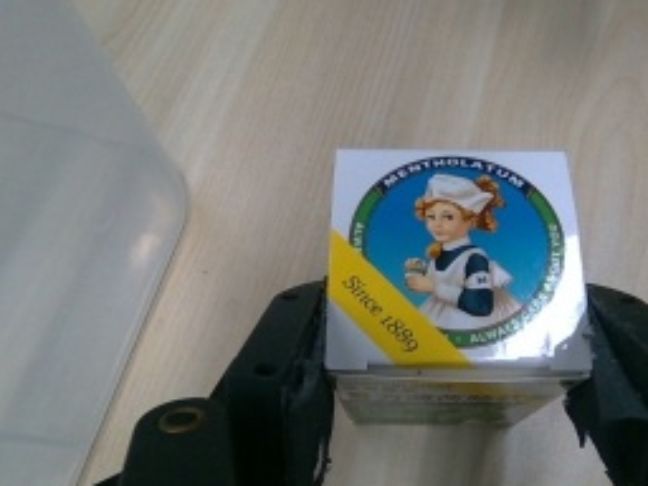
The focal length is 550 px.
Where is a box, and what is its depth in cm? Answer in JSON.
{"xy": [459, 348], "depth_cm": 8.0}
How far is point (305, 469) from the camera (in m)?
0.08
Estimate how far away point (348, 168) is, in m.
0.09
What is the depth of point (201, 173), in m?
0.18
